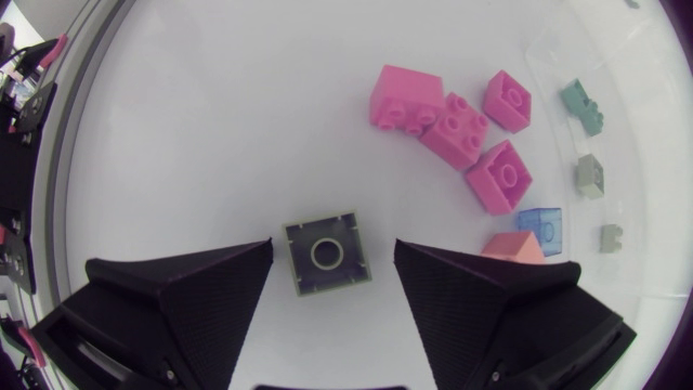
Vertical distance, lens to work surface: 12.2 centimetres.
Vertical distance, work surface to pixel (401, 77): 3.0 centimetres.
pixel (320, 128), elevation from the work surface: 0.0 centimetres.
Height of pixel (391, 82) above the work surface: 3.0 centimetres.
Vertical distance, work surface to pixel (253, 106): 0.0 centimetres.
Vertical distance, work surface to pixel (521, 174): 1.9 centimetres.
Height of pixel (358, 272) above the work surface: 2.0 centimetres.
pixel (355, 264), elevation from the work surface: 1.9 centimetres.
